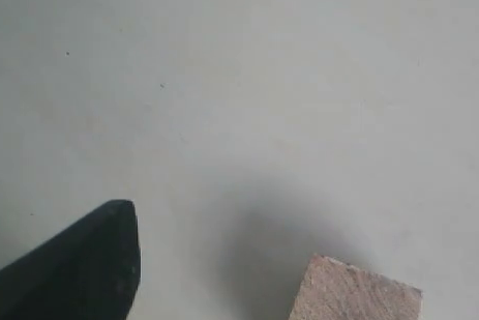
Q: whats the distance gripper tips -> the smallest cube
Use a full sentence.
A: The smallest cube sits 10.3cm from the gripper's fingertips.
